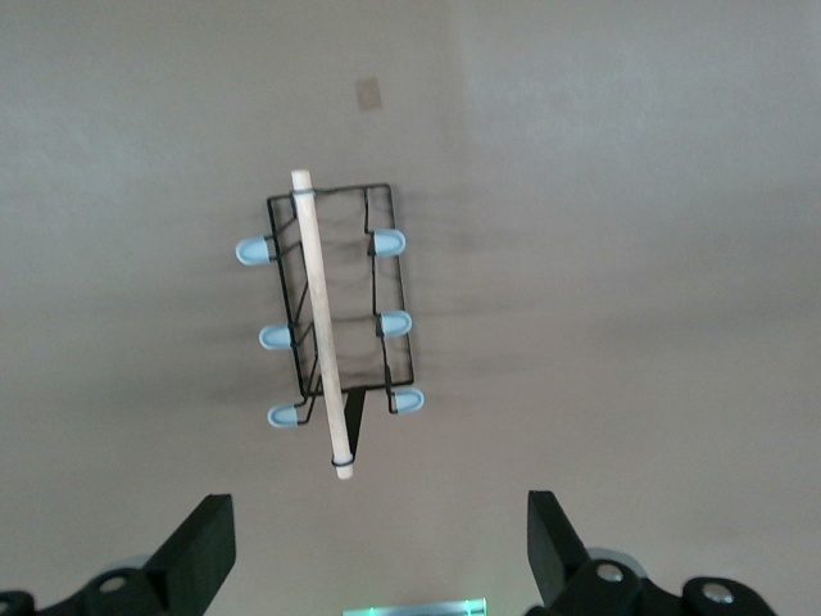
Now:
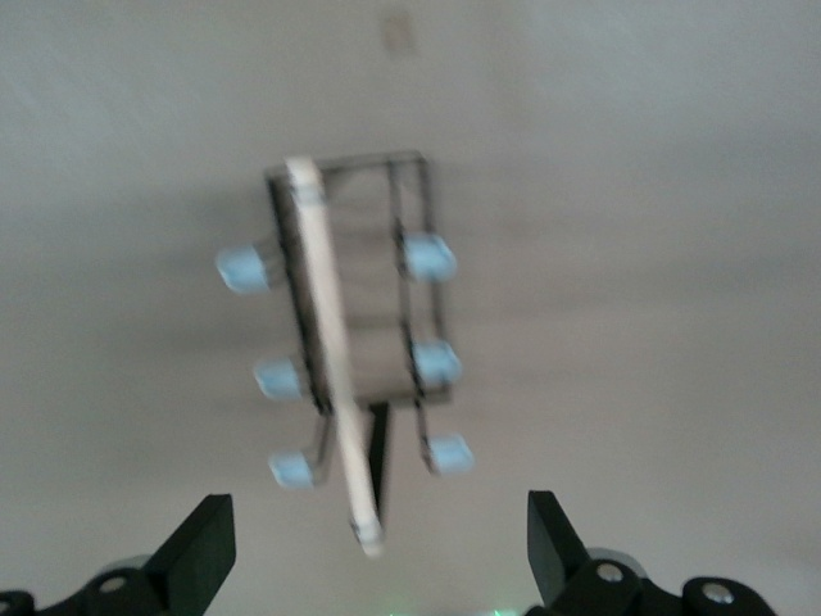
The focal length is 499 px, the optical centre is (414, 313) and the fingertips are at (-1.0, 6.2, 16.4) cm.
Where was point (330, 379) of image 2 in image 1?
[317, 336]
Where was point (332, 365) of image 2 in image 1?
[320, 323]
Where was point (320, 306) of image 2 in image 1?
[312, 277]
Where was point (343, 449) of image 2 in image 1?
[326, 396]
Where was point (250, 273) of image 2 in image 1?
[258, 252]
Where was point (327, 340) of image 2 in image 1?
[316, 303]
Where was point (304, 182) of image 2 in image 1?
[303, 188]
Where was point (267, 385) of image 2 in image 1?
[265, 338]
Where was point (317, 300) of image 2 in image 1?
[310, 274]
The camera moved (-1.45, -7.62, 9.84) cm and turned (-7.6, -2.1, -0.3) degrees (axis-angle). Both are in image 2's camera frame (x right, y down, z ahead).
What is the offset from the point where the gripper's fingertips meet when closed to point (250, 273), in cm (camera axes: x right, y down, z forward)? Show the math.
Match in image 1: (258, 252)
Lens distortion: small
Without the rotation = (258, 252) rotated by (7.6, 2.1, 0.3) degrees = (275, 184)
Disparity in y = 184 - 273 = -89 px
Pixels from centre = 184 - 313 = -129 px
Depth = (focal length * move down - pixels from centre * move ahead) / disparity = (499 * (-7.62) - (-129) * 9.84) / (-89) = (-3802.38 - (-1269.36)) / (-89) = -2533.02 / (-89) = 28.5 cm
Right of the camera = (x - centre x) * depth / focal length = (250 - 414) * 28.5 / 499 = -9.4 cm
Down from the camera = (y - centre y) * depth / focal length = (273 - 313) * 28.5 / 499 = -2.3 cm
From the fingertips = (right, down, depth) - fingertips = (-9.4, -2.3, 28.5) - (-1.0, 6.2, 16.4) = (-8.4, -8.5, 12.1) cm
Between the fingers? no
